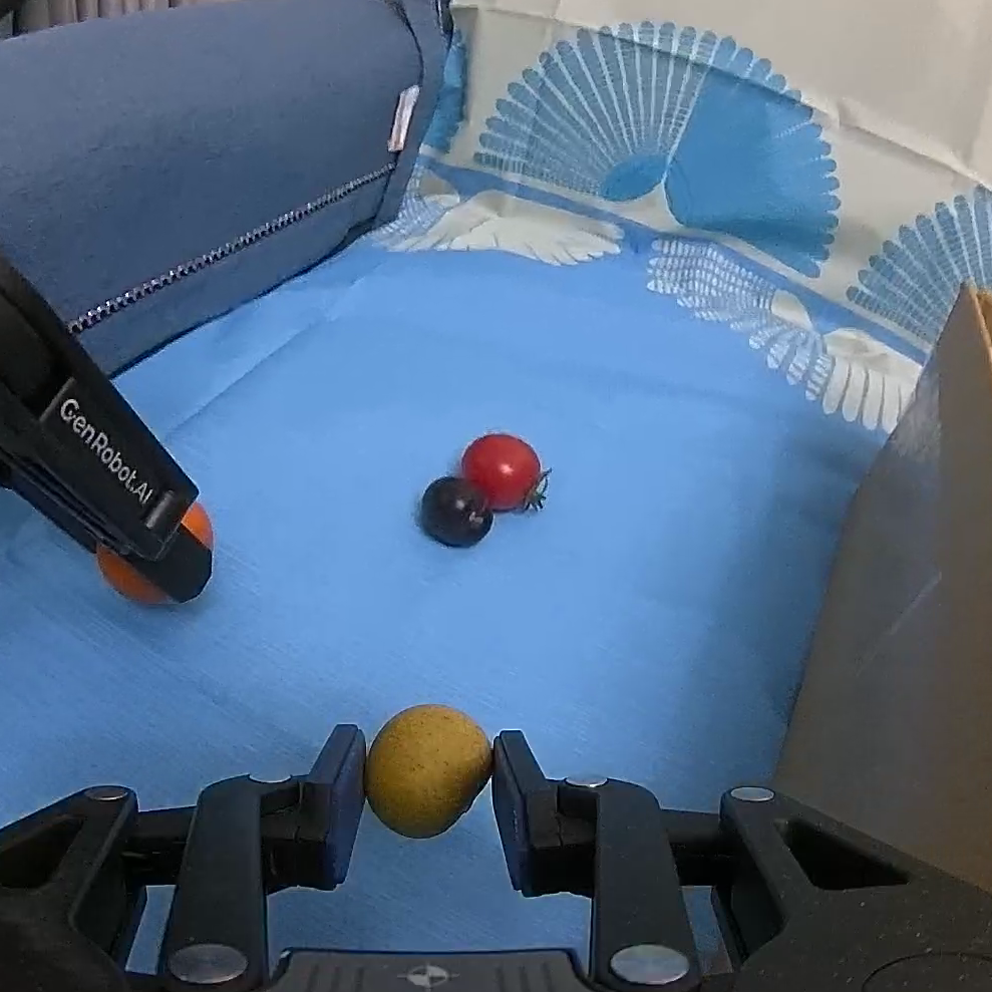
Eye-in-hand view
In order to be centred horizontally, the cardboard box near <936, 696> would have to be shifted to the left.
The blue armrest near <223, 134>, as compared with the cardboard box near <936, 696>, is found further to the left in the image.
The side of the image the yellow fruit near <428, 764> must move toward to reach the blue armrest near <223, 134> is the left.
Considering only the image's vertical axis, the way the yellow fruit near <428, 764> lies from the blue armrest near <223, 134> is down.
